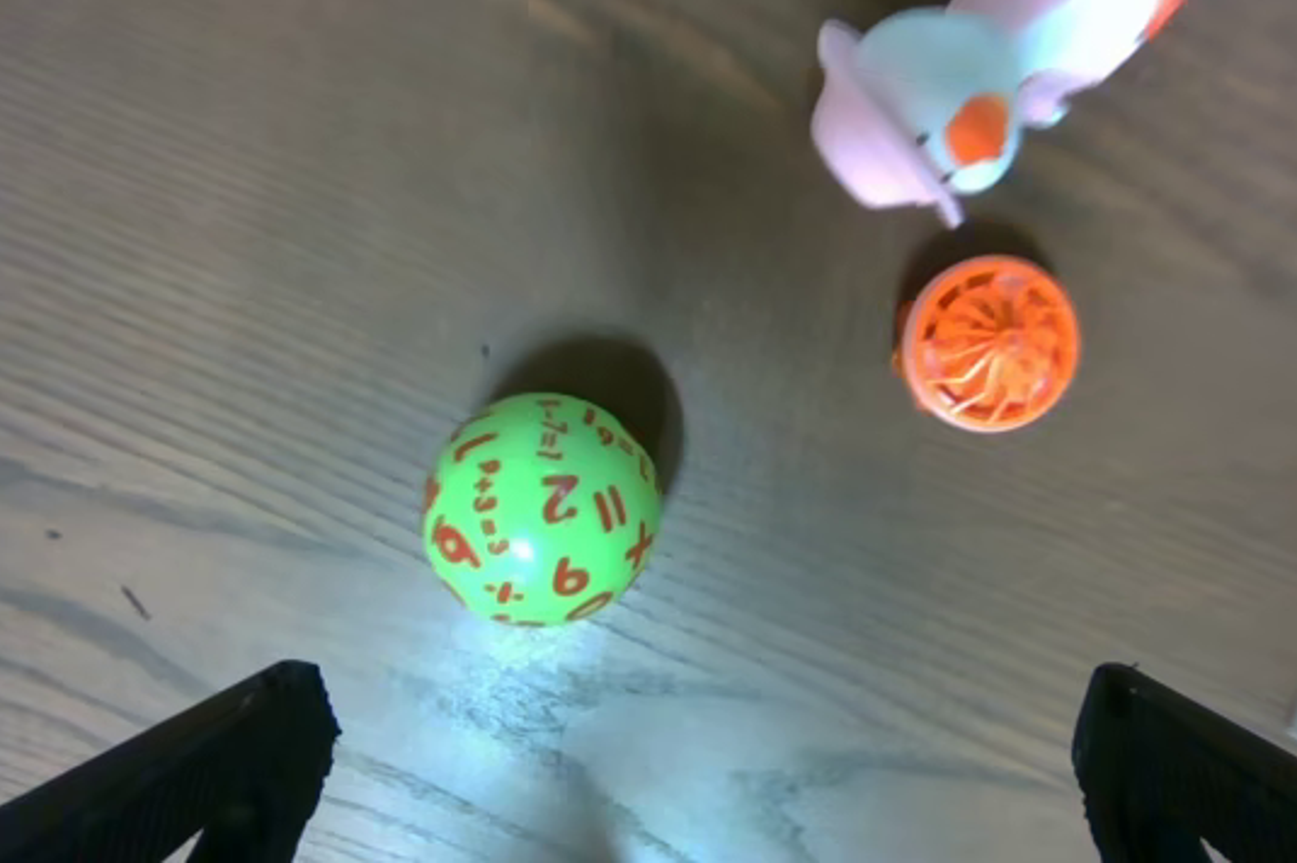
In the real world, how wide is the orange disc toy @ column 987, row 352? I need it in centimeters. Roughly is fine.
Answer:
My estimate is 5 centimeters.
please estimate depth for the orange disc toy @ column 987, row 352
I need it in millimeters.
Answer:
It's about 229 millimeters away.
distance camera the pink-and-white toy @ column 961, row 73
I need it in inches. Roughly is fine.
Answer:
Close to 8 inches.
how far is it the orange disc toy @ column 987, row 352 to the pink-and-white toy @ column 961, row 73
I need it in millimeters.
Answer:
Around 77 millimeters.
